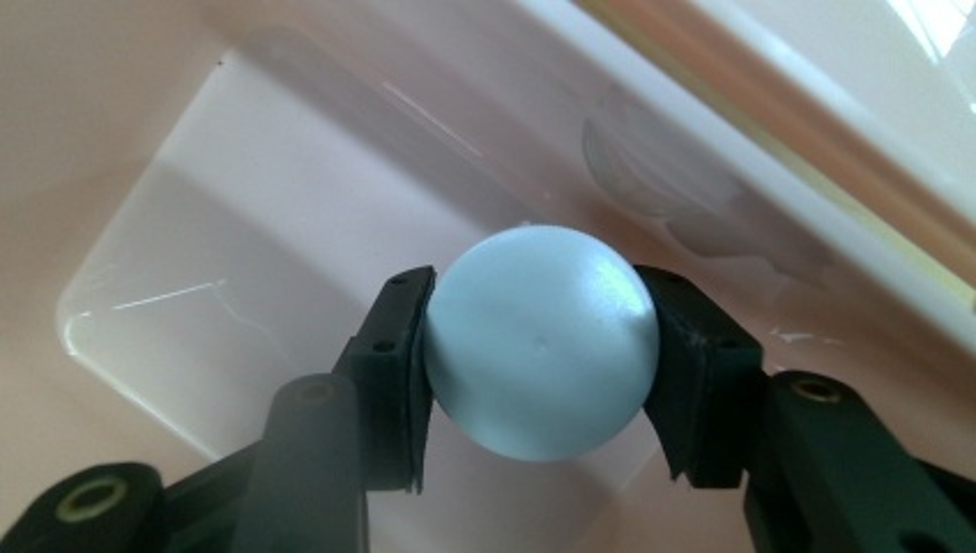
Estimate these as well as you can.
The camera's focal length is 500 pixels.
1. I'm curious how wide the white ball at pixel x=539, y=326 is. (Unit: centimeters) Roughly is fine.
4
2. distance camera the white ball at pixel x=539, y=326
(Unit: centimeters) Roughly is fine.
8
